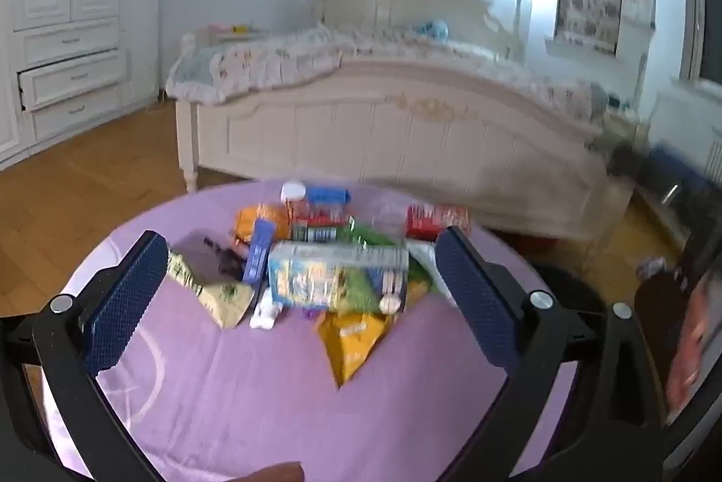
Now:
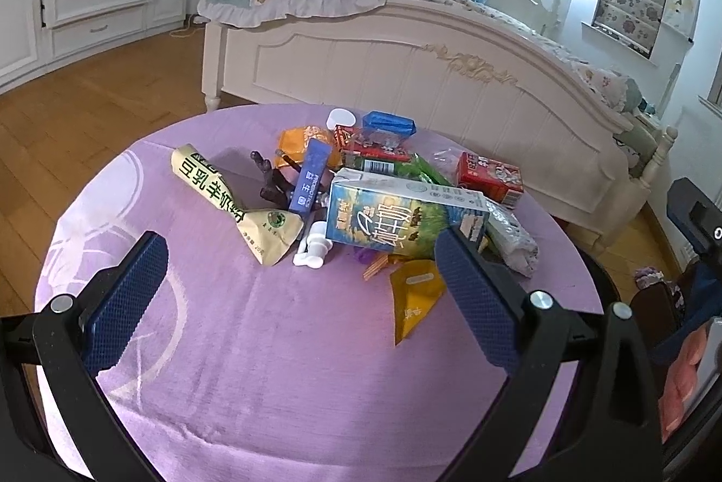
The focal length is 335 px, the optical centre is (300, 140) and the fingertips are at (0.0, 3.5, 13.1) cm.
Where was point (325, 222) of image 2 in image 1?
[270, 289]
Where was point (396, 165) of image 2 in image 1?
[339, 230]
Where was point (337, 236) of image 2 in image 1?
[281, 300]
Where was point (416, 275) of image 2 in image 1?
[349, 327]
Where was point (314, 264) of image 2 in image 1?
[267, 324]
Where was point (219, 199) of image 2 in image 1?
[182, 277]
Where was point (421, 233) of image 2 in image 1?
[349, 292]
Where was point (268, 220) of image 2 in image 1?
[223, 292]
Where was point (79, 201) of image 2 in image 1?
[71, 283]
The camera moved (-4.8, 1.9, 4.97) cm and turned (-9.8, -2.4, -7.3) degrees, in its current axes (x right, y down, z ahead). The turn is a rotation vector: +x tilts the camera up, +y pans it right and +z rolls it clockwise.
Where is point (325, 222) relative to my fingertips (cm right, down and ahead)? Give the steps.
Same point in image 1: (270, 289)
Lens distortion: too large to triangulate
Depth by eye ≈ 27.9 cm
Right of the camera ≈ 2.1 cm
Down from the camera ≈ 7.0 cm
From the fingertips = (right, down, depth) − fingertips = (2.1, 7.0, 27.9) − (0.0, 3.5, 13.1) = (2.1, 3.5, 14.8) cm
Is that point where the fingertips would close? no
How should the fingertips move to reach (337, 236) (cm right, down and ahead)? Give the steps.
Same point in image 1: (281, 300)
Lens distortion: too large to triangulate
Depth by eye ≈ 25.0 cm
Right of the camera ≈ 2.8 cm
Down from the camera ≈ 7.4 cm
From the fingertips = (right, down, depth) − fingertips = (2.8, 7.4, 25.0) − (0.0, 3.5, 13.1) = (2.8, 3.9, 11.9) cm
Is that point where the fingertips would close? no
